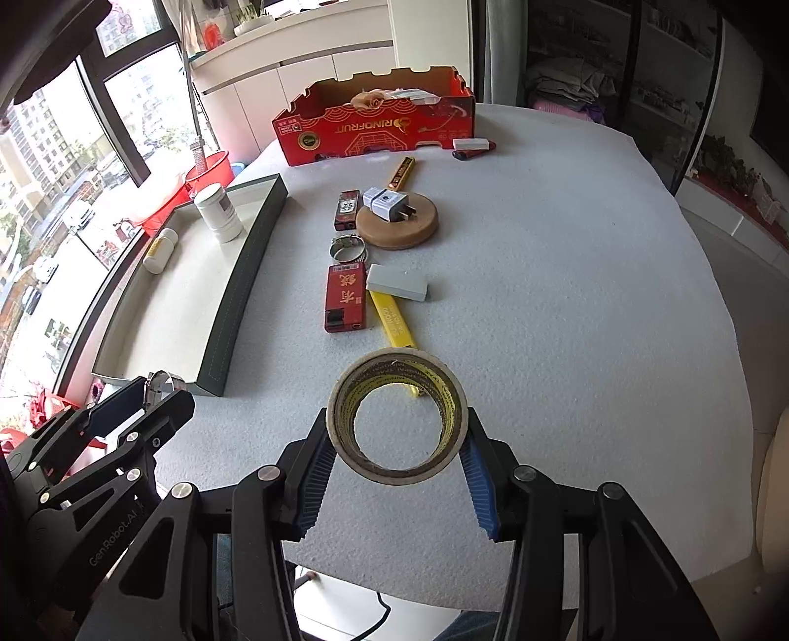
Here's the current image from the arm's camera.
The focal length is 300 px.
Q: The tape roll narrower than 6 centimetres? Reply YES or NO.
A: YES
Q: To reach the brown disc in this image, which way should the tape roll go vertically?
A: Up
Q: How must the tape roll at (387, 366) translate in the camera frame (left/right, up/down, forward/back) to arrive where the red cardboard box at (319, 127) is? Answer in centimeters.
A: Left by 10.9 centimetres, up by 31.0 centimetres and forward by 24.0 centimetres
